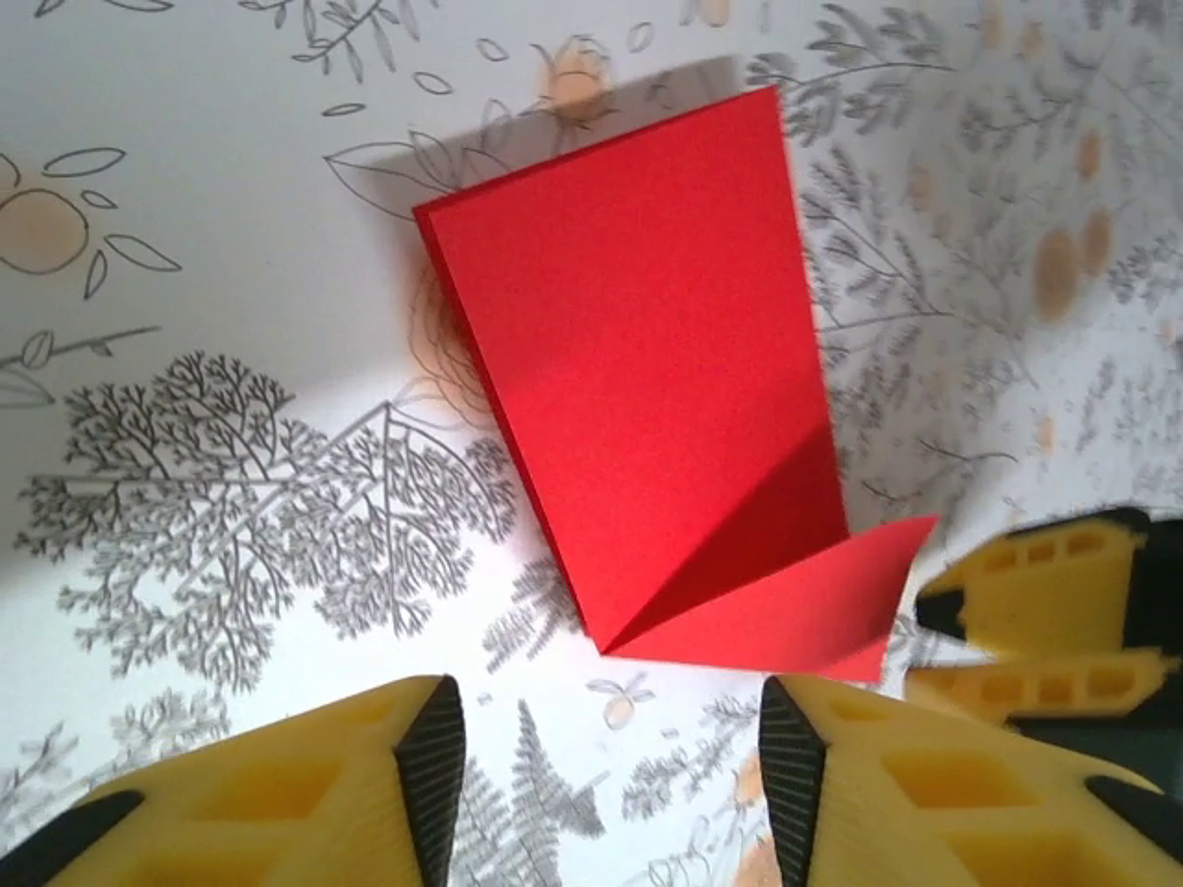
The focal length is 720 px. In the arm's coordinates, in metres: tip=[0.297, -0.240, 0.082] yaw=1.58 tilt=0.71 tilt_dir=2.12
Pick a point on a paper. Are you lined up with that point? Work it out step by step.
Paper: at (647, 370)
Going straight down, the gripper lands at: (414, 584)
Offset right in the picture ≈ 0.052 m
Offset up in the picture ≈ 0.043 m
Picture right, in the arm's axes = (cos(yaw), sin(yaw)) = (cos(1.58), sin(1.58)) = (-0.009, 1.000)
Picture up, in the arm's axes = (-sin(yaw), cos(yaw)) = (-1.000, -0.009)
Move = offset right · picture right + offset up · picture up = 0.052 · (-0.009, 1.000) + 0.043 · (-1.000, -0.009) = (-0.043, 0.052) m
Target = tip + move = (0.297, -0.240) + (-0.043, 0.052) = (0.254, -0.188) m
Distance to move = √((-0.043)² + 0.052²) = 0.067 m
Lined up (within 0.02 m)? 0.067 ≥ 0.02, so no
